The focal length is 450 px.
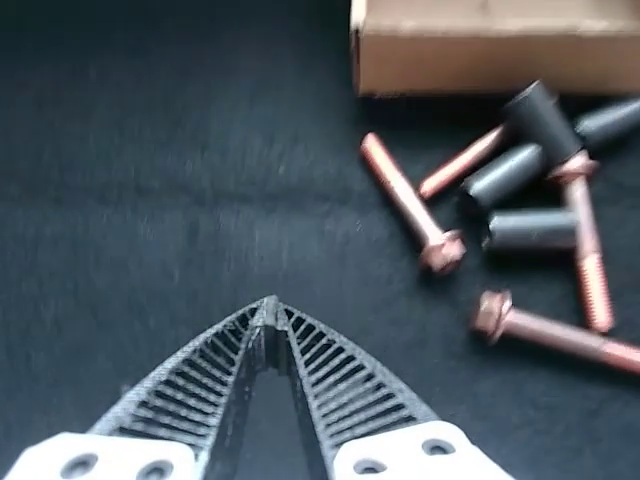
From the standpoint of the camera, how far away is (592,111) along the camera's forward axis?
21.6 centimetres

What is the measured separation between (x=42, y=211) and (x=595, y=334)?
0.794 ft

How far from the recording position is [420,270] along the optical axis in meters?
0.19

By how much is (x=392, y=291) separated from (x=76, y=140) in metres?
0.18

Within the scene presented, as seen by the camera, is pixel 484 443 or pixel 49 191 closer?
pixel 484 443

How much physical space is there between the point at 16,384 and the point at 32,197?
0.293ft

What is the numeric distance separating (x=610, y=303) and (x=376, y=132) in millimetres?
123

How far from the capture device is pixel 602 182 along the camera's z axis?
7.85 inches

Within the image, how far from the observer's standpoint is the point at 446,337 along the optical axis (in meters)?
0.17

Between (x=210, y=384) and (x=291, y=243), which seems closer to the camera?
(x=210, y=384)

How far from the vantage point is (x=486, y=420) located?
6.28 inches

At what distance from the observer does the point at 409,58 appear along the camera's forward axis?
208 millimetres

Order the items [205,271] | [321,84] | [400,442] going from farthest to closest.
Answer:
[321,84] → [205,271] → [400,442]

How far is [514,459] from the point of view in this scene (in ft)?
0.50

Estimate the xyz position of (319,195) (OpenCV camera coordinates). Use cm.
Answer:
(0.0, -2.0, 20.7)

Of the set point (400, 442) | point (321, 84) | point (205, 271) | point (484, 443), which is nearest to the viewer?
point (400, 442)

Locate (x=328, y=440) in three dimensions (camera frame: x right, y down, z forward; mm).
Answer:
(2, 36, 81)

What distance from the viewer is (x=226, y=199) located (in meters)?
0.21

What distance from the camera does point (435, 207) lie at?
0.20 metres

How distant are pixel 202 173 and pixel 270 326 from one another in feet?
0.40

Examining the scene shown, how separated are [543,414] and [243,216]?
0.464 feet

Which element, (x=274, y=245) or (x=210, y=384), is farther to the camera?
(x=274, y=245)

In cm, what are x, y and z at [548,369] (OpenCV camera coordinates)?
(8.4, 4.8, 16.5)
